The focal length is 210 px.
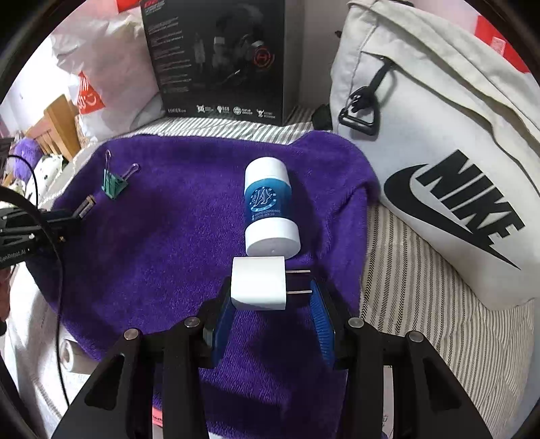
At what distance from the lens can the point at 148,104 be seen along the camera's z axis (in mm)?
258

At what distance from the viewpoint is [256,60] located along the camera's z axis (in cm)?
18.2

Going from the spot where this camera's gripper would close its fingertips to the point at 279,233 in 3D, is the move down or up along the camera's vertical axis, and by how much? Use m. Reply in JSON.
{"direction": "up", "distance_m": 0.034}

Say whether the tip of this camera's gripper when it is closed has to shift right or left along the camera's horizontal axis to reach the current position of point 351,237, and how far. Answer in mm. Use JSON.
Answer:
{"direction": "right", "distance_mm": 49}

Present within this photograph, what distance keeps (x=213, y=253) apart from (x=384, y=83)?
0.602 feet

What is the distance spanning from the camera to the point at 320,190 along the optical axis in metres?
0.17

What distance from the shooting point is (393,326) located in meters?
0.12

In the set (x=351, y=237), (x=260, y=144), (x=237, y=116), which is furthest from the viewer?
(x=237, y=116)

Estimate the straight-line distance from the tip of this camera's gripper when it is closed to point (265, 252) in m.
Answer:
0.02

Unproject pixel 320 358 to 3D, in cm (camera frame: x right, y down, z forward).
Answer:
(2.9, 8.1, 11.1)

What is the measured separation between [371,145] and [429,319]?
0.497 feet

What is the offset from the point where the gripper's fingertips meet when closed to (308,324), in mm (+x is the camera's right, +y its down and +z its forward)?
(21, 25, -5)

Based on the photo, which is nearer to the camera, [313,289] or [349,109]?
[313,289]

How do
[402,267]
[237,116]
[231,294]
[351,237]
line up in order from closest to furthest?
1. [231,294]
2. [351,237]
3. [402,267]
4. [237,116]

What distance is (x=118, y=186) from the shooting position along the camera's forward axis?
185 millimetres

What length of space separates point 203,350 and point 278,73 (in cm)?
26.1

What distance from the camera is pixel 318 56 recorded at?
217 millimetres

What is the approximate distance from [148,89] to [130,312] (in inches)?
12.96

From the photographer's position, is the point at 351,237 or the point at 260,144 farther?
the point at 260,144

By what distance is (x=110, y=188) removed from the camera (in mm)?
182

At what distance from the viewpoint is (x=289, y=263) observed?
0.476 feet

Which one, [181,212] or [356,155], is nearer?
[356,155]

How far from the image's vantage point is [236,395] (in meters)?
0.10

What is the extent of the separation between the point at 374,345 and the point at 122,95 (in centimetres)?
40.1

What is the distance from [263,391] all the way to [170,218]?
15.7 centimetres

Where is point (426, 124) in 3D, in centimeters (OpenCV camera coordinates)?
(10.5, -7.2, 10.1)

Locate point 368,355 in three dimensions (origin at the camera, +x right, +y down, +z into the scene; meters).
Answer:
(0.032, 0.042, 0.055)
